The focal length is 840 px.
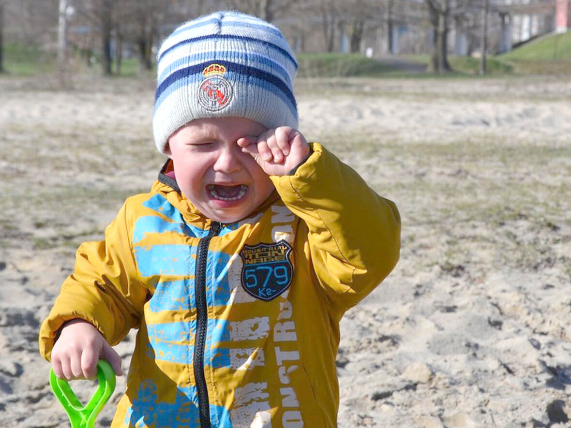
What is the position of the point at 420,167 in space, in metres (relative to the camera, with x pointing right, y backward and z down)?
(1.18, -7.37, -0.41)

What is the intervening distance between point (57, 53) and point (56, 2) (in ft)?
25.5

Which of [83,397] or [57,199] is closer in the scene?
[83,397]

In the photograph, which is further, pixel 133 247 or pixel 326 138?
pixel 326 138

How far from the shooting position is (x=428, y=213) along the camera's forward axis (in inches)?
219

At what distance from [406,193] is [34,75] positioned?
1916cm

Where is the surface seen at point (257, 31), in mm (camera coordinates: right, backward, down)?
(-64, -1941, -421)

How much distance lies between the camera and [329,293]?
1869 mm

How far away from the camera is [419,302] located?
3861 mm

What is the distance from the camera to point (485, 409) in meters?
2.85

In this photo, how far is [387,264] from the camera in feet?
5.73

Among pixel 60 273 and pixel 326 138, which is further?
pixel 326 138

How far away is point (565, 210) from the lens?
18.3ft

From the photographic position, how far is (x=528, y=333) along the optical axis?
348 centimetres

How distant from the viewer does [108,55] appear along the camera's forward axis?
30.6m

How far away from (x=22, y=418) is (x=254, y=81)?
1.60 metres

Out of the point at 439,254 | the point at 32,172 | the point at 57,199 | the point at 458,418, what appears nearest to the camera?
the point at 458,418

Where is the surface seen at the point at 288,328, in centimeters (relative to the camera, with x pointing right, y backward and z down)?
(1, -188, 25)

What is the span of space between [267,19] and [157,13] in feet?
21.9

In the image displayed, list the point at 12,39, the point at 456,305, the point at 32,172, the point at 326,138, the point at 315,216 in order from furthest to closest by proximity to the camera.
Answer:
the point at 12,39 → the point at 326,138 → the point at 32,172 → the point at 456,305 → the point at 315,216

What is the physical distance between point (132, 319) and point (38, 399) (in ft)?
3.67

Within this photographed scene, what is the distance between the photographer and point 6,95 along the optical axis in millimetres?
16444

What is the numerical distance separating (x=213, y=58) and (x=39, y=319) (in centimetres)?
211
